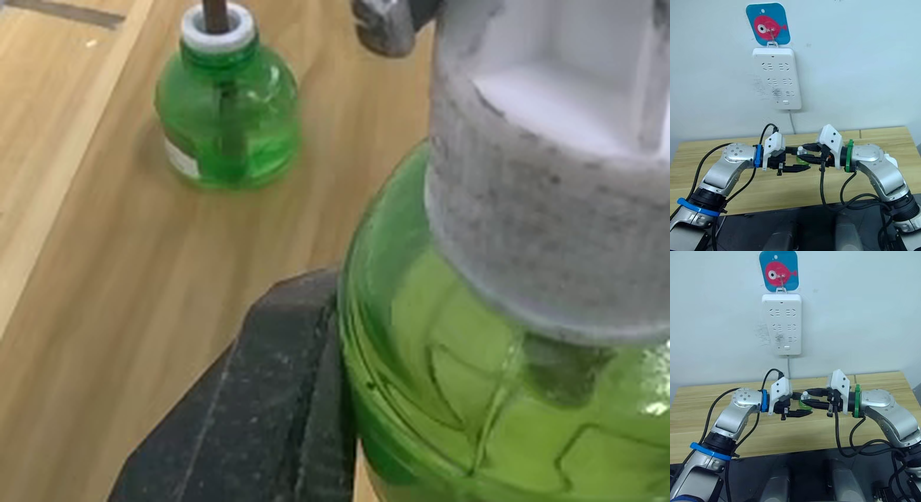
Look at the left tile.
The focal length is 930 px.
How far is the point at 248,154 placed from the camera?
29.3 centimetres

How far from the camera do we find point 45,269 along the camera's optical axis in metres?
0.280

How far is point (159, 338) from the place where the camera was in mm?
264

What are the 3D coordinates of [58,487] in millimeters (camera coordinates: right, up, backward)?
(-66, -57, -238)

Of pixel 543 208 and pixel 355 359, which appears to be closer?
pixel 543 208

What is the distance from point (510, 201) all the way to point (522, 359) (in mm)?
14

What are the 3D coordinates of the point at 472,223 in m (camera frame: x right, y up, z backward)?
(0.009, 0.002, -0.063)

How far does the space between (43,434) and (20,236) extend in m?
0.068

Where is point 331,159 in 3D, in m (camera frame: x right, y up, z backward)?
(0.000, 0.030, -0.304)

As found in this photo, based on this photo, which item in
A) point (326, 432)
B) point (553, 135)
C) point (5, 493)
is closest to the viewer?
point (553, 135)

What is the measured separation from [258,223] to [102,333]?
0.183 feet

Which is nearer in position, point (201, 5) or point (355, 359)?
point (355, 359)

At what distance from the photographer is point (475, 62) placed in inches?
2.29

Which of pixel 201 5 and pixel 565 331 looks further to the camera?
pixel 201 5

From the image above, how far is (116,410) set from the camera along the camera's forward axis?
250 mm

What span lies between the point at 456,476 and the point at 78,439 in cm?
18.9

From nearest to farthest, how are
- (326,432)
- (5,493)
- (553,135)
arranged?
(553,135) < (326,432) < (5,493)

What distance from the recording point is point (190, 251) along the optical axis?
0.929 feet

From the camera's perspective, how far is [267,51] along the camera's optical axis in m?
0.291

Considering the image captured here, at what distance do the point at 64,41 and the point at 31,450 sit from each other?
0.161 metres

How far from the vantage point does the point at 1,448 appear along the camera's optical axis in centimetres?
24.7

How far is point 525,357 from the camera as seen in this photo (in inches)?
2.65
